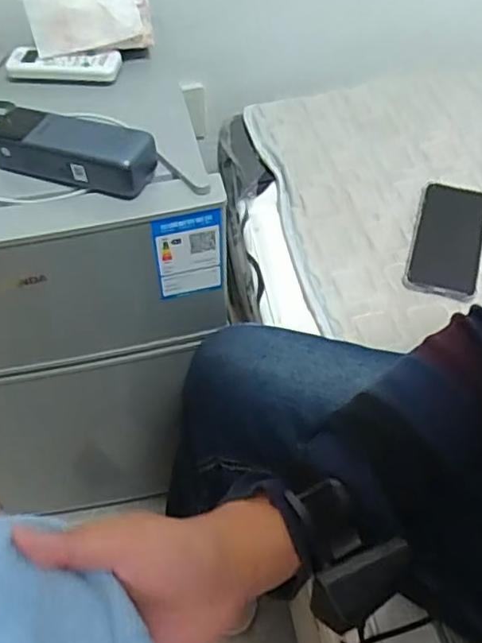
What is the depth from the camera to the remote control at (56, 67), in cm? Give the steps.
Edge pixels: (5, 63), (121, 68)
True size parallel to the image plane: about 12.9 cm
Size in the image = sqrt((121 - 5)^2 + (68 - 63)^2) = 116 px
Focal length: about 610 px
Depth = focal length * true size / size in the image = 610 * 12.9 / 116 = 67.8 cm
